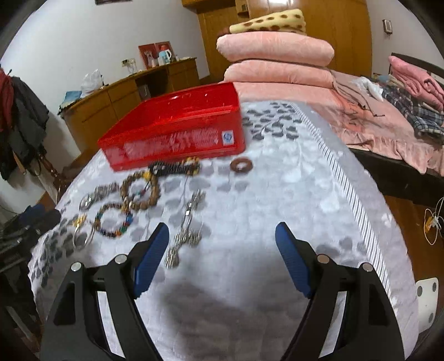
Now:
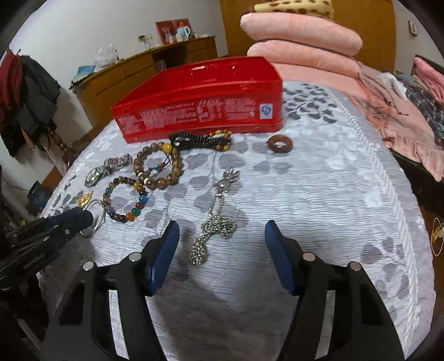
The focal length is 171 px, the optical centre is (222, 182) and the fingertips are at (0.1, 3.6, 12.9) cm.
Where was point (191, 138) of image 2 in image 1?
[166, 166]
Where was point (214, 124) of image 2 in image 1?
[186, 152]
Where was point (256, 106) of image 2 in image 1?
[218, 134]
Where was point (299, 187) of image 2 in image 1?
[255, 201]
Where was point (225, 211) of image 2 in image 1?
[192, 225]
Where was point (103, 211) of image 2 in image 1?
[96, 230]
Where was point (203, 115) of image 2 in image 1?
[175, 145]
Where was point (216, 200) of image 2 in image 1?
[186, 218]
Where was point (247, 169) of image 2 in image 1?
[211, 190]
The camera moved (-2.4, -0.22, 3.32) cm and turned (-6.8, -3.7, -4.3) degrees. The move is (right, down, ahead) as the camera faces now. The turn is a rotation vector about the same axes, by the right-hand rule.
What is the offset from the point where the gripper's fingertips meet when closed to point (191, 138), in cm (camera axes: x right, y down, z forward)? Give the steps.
Same point in image 1: (166, 166)
Lens distortion: too large to triangulate
Estimated depth ≈ 20.0 cm
Right of the camera ≈ -3.8 cm
Down from the camera ≈ -5.3 cm
From the fingertips = (right, down, depth) − fingertips = (-3.8, -5.3, 20.0) − (0.1, 3.6, 12.9) = (-3.9, -8.9, 7.1) cm
Between the fingers? no
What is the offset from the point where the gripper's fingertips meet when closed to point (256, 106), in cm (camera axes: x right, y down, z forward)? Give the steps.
Same point in image 1: (218, 134)
Lens distortion: too large to triangulate
Estimated depth ≈ 18.2 cm
Right of the camera ≈ 3.9 cm
Down from the camera ≈ -8.8 cm
From the fingertips = (right, down, depth) − fingertips = (3.9, -8.8, 18.2) − (0.1, 3.6, 12.9) = (3.8, -12.4, 5.3) cm
Between the fingers? no
